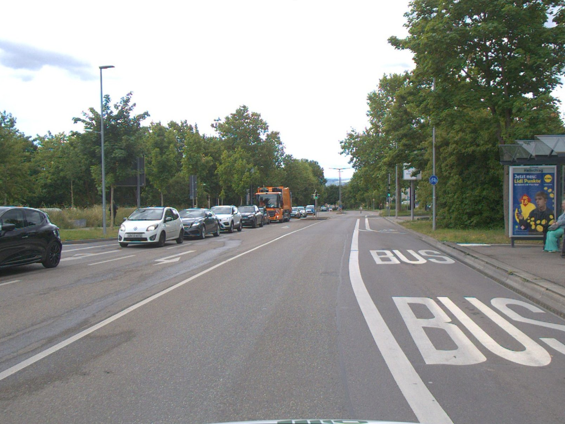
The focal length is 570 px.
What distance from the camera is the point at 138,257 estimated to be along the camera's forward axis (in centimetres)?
1640

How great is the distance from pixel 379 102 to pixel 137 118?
46479mm

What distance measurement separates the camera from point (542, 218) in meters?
16.5

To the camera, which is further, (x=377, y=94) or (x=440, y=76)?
(x=377, y=94)

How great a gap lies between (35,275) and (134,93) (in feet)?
65.9

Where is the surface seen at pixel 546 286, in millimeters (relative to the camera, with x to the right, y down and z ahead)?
(4404, 1182, 9455)

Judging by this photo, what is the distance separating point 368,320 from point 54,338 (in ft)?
12.4

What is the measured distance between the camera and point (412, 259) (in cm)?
1498

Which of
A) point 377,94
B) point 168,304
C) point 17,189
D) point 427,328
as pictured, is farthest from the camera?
point 377,94

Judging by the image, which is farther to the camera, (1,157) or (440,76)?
(1,157)

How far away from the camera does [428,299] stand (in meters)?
9.04

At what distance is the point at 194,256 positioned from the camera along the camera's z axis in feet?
53.4

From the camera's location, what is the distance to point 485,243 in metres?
17.6

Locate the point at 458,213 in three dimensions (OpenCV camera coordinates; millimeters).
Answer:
(8060, 88, 25972)

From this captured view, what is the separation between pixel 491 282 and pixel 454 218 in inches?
617

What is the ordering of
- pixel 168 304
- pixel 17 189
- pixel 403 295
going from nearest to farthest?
pixel 168 304 → pixel 403 295 → pixel 17 189

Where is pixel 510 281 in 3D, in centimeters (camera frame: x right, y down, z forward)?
(445, 129, 1105)

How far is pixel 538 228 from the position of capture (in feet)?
54.2

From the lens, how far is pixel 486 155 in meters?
26.5

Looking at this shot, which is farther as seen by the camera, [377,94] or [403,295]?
[377,94]

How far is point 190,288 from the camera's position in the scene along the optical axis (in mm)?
10180

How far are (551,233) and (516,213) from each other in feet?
5.80

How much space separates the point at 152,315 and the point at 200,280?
3.36m
